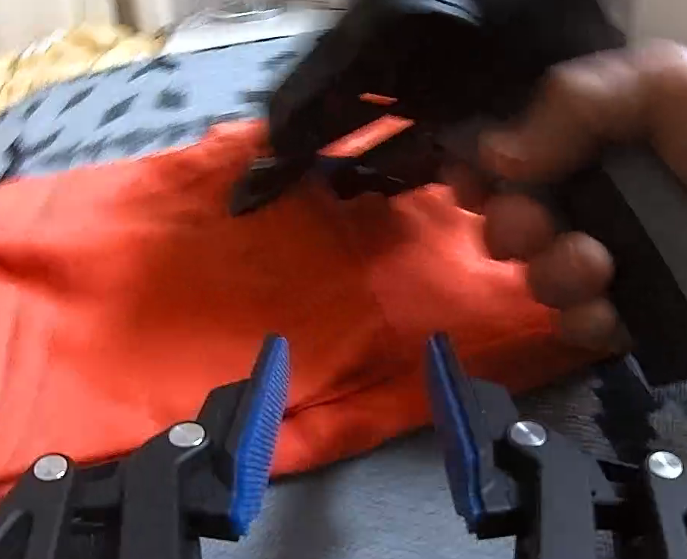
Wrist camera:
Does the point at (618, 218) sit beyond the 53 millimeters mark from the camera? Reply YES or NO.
YES
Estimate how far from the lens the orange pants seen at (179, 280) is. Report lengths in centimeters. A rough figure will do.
19
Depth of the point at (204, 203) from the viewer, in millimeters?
227
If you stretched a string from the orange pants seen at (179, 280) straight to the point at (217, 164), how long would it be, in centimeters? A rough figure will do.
8
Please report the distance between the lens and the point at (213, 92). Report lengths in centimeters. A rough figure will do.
39
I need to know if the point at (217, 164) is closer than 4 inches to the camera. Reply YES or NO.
NO
